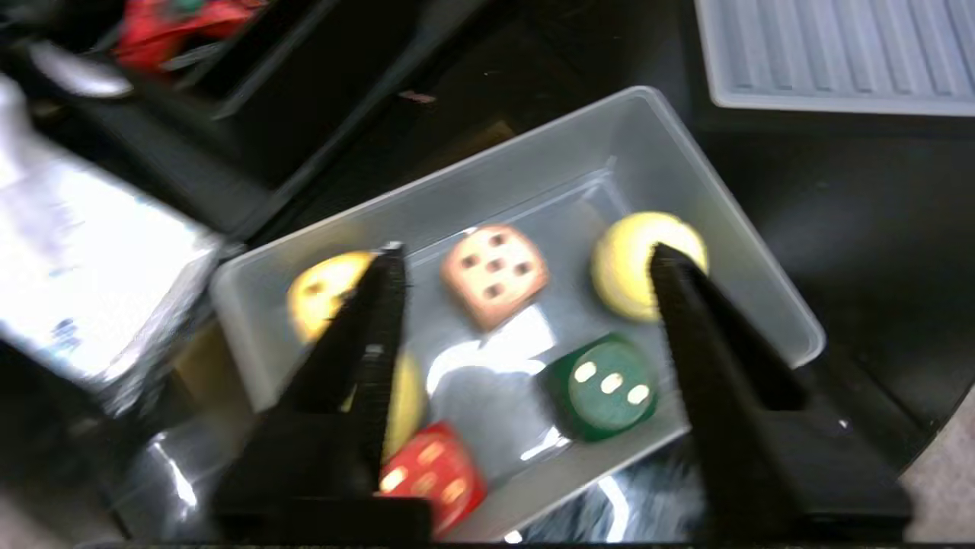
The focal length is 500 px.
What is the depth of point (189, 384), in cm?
30.5
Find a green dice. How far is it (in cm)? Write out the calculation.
Pixel: (600, 380)
Edge pixels: (583, 347), (621, 431)
Size in the image = √((621 - 583)² + (431 - 347)²) = 92 px
Physical size ≈ 4.7 cm
Depth = focal length · physical size / size in the image = 500 · 4.7 / 92 = 25.5 cm
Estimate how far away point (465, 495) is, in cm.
24.3
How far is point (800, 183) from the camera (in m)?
0.37
